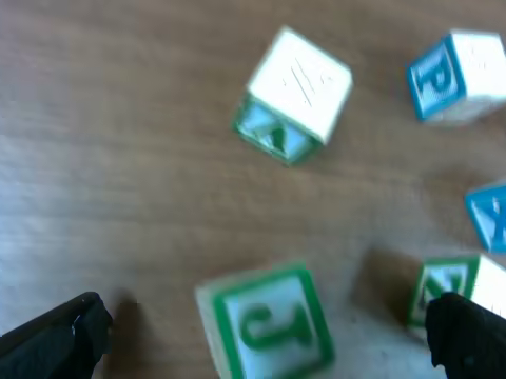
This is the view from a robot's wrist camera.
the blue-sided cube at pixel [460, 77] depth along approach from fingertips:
8 centimeters.
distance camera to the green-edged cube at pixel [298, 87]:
12 centimeters.
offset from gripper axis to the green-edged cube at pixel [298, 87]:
Right: 1 centimeter, then up: 5 centimeters.
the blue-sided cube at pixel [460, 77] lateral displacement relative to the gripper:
Right: 8 centimeters.
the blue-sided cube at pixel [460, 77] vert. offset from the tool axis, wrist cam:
Up: 5 centimeters.
